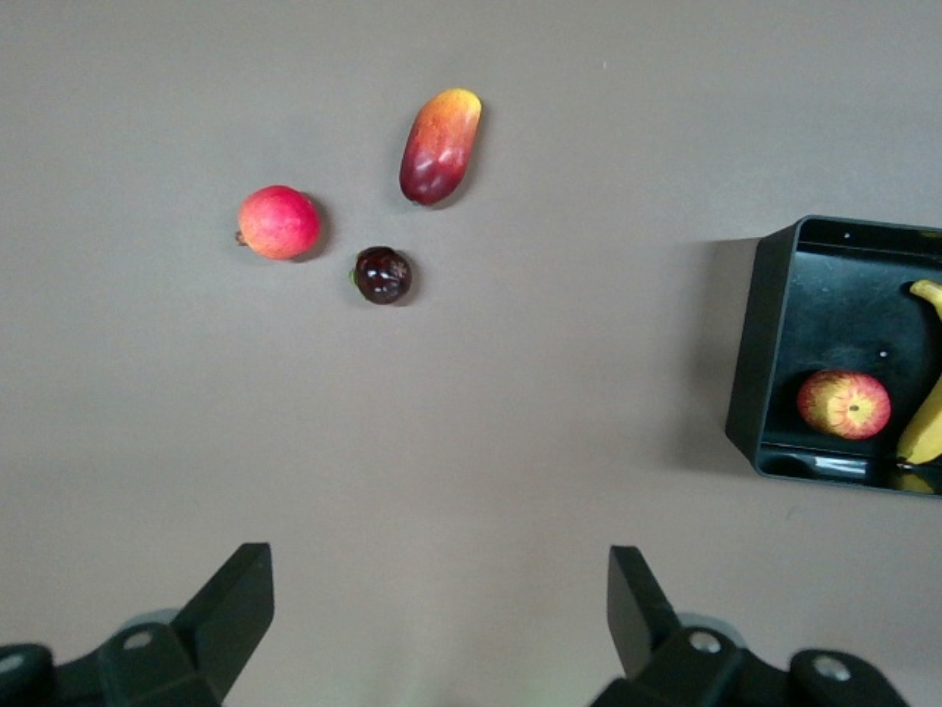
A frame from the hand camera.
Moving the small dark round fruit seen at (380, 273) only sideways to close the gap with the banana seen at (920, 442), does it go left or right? right
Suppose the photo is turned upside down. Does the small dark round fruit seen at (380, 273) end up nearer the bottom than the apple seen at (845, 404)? yes
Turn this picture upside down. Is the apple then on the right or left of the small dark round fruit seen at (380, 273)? left
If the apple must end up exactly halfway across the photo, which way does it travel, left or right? left
